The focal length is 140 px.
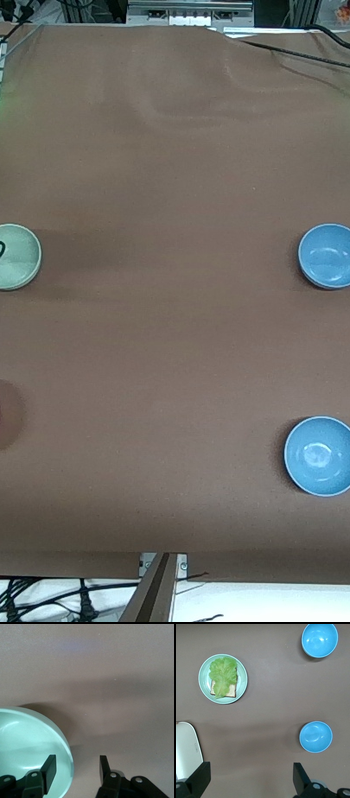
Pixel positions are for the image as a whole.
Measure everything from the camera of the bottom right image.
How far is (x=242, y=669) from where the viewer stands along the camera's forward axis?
57.1 cm

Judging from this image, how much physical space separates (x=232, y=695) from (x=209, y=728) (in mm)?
184

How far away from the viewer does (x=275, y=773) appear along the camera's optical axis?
0.64 m

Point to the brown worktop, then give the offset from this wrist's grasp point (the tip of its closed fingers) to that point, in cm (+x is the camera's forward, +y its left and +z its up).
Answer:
(267, 707), offset (44.1, -3.2, 7.9)

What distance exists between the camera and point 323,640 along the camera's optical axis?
0.56m

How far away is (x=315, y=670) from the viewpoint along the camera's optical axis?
58.5 cm

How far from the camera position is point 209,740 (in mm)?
622

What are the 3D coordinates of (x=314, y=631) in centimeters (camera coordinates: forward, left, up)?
(54.9, -20.0, 31.0)

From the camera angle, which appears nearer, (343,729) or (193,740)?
(193,740)

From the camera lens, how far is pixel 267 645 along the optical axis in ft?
1.87

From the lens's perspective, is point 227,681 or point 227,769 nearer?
point 227,681

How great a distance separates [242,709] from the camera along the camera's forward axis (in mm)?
605

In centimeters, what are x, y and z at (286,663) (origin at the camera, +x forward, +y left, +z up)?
(58.1, -9.6, 19.3)

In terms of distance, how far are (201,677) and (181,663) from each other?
109mm

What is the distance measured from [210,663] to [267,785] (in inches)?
23.56

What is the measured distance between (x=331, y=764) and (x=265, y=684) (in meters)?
0.47

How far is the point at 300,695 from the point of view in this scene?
1.961 feet

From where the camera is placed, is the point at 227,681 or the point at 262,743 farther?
the point at 262,743
